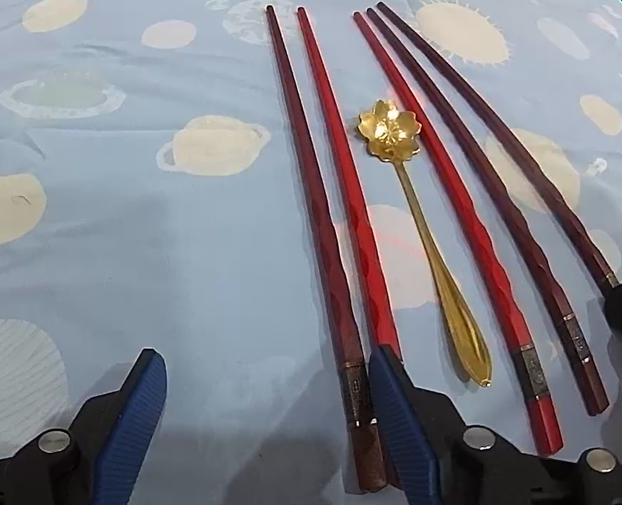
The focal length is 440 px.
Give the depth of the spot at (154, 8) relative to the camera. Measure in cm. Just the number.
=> 21.7
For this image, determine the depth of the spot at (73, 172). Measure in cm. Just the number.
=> 15.5
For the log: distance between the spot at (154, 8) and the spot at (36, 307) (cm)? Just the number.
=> 18.7
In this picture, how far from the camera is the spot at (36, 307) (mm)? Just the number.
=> 127
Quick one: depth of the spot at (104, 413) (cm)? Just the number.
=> 8.3
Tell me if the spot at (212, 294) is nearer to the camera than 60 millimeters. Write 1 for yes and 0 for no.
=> 0
